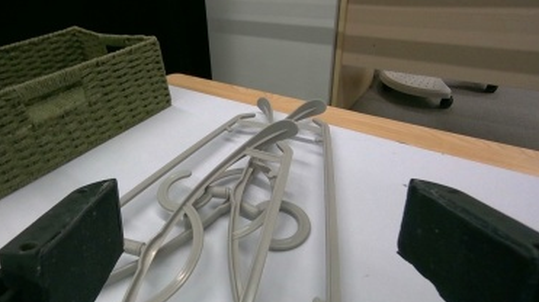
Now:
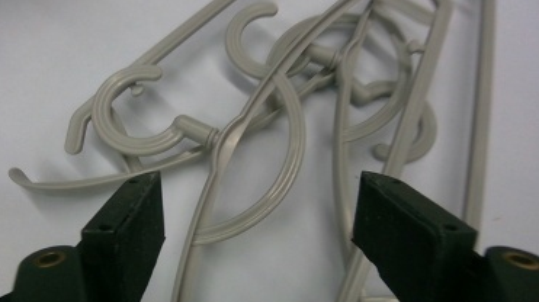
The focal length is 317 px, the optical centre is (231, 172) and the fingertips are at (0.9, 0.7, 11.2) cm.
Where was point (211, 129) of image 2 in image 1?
[140, 244]
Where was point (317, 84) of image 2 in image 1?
[220, 210]
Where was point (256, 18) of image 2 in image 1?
[177, 179]
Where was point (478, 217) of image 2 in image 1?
[338, 280]
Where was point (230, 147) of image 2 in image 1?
[152, 253]
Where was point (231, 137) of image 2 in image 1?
[153, 246]
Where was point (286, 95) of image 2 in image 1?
[192, 216]
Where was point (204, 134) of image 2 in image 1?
[136, 248]
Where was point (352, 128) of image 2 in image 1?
[239, 230]
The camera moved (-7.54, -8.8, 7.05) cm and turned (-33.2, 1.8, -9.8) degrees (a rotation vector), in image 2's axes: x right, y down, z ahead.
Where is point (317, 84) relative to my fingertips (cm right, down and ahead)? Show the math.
In image 1: (220, 210)
Lens distortion: small
Without the rotation = (220, 210) rotated by (33.2, -1.8, 9.8) degrees = (218, 12)
Shift in x = 218 - 317 = -99 px
Pixels from centre = 218 - 231 = -13 px
Depth = (focal length · move right - pixels from centre · move ahead) / shift = (317 · (-7.54) - (-13) · 7.05) / (-99) = (-2390.18 - (-91.65)) / (-99) = -2298.53 / (-99) = 23.2 cm
Right of the camera = (x - centre x) · depth / focal length = (317 - 231) · 23.2 / 317 = 6.3 cm
Down from the camera = (y - centre y) · depth / focal length = (84 - 172) · 23.2 / 317 = -6.4 cm
From the fingertips = (right, down, depth) - fingertips = (6.3, -6.4, 23.2) - (0.9, 0.7, 11.2) = (5.4, -7.1, 12.0) cm
Between the fingers? no
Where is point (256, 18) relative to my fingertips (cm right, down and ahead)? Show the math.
In image 1: (177, 179)
Lens distortion: small
Without the rotation = (177, 179) rotated by (33.2, -1.8, 9.8) degrees = (173, -39)
Shift in x = 173 - 256 = -83 px
Pixels from centre = 173 - 231 = -58 px
Depth = (focal length · move right - pixels from centre · move ahead) / shift = (317 · (-7.54) - (-58) · 7.05) / (-83) = (-2390.18 - (-408.9)) / (-83) = -1981.28 / (-83) = 23.9 cm
Right of the camera = (x - centre x) · depth / focal length = (256 - 231) · 23.9 / 317 = 1.9 cm
Down from the camera = (y - centre y) · depth / focal length = (18 - 172) · 23.9 / 317 = -11.6 cm
From the fingertips = (right, down, depth) - fingertips = (1.9, -11.6, 23.9) - (0.9, 0.7, 11.2) = (1.0, -12.3, 12.7) cm
Between the fingers? no
